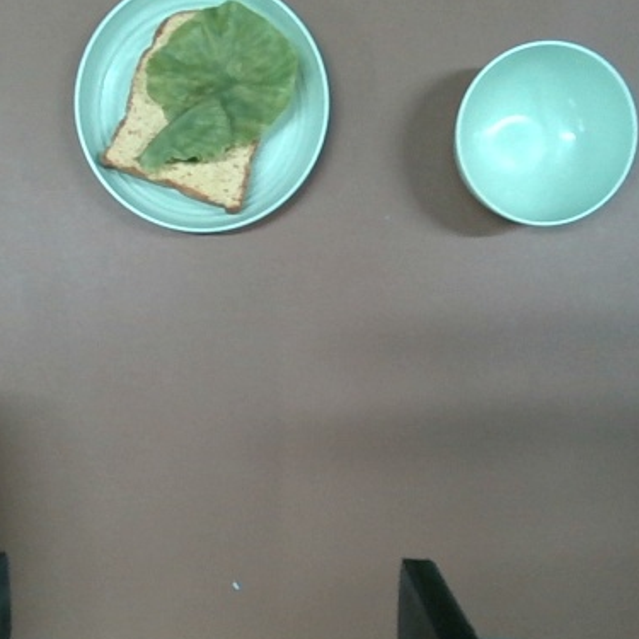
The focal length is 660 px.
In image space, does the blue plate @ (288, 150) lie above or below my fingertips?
Above.
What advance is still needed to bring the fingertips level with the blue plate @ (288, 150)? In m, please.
0.381 m.
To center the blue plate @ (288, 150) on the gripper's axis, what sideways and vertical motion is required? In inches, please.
1.7 in to the right and 7.3 in up.
